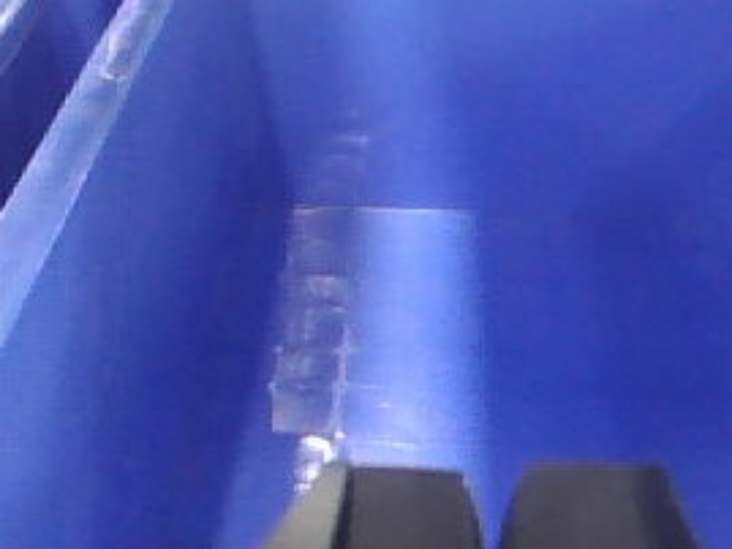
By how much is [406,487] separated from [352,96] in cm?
54.8

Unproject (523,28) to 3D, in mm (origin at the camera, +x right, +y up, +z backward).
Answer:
(75, 117, -634)

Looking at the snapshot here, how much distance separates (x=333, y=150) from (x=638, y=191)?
0.507 feet

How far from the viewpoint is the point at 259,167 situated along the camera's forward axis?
2.140 ft

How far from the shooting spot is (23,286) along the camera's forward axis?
338mm

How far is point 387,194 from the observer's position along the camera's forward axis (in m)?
0.680

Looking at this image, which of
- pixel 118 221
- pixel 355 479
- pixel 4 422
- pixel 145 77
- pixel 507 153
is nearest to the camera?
pixel 355 479

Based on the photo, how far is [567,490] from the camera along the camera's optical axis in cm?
11.7

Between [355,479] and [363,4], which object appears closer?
[355,479]

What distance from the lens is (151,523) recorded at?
0.461 metres

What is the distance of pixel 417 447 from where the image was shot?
1.728 feet

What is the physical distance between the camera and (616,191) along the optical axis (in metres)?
0.670

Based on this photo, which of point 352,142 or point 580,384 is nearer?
point 580,384

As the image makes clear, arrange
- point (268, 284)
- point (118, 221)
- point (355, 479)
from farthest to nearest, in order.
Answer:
point (268, 284) > point (118, 221) > point (355, 479)

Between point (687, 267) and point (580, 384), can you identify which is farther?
point (687, 267)

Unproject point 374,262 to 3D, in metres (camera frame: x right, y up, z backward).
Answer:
(0.004, 0.006, -0.643)

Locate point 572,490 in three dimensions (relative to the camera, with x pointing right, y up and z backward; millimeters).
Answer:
(18, -19, -117)

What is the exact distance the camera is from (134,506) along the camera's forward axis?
1.444 ft

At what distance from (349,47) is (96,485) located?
0.309 meters

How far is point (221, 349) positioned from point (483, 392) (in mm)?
112

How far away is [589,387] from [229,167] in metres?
0.182

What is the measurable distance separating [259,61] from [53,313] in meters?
0.316

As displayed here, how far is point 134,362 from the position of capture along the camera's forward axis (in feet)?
1.432
